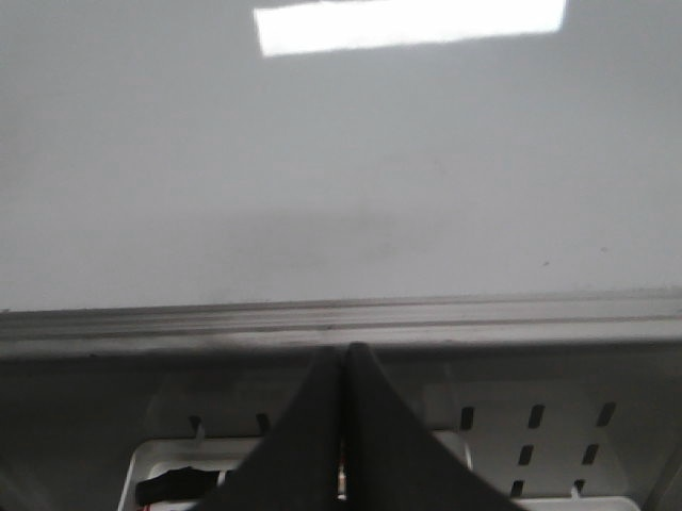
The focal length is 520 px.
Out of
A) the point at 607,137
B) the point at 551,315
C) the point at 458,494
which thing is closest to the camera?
the point at 458,494

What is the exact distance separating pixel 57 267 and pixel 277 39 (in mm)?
132

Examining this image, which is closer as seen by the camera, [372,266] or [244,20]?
[372,266]

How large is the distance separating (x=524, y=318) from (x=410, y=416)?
121 mm

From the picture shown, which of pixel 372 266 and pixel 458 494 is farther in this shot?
pixel 372 266

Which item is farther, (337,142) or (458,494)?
(337,142)

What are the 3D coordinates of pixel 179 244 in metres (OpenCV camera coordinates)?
(-0.068, 0.000, 0.214)

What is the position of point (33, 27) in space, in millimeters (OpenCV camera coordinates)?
(-136, -95, 229)

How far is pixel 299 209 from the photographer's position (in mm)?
215

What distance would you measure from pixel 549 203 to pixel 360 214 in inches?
2.97

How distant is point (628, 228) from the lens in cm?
20.6

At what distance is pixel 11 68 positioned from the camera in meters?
0.227

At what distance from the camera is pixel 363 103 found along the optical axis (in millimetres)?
221

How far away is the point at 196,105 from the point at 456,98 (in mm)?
110

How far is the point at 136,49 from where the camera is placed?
226 millimetres

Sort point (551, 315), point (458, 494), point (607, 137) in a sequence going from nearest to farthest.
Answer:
point (458, 494) < point (551, 315) < point (607, 137)

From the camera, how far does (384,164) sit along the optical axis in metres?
0.217

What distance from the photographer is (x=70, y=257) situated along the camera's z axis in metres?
0.216

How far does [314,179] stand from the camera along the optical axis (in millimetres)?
217

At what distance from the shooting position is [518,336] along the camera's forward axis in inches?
7.44

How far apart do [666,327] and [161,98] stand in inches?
8.56

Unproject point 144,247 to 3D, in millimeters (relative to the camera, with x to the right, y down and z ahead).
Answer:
(-82, 1, 215)

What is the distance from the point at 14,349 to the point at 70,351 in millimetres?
22
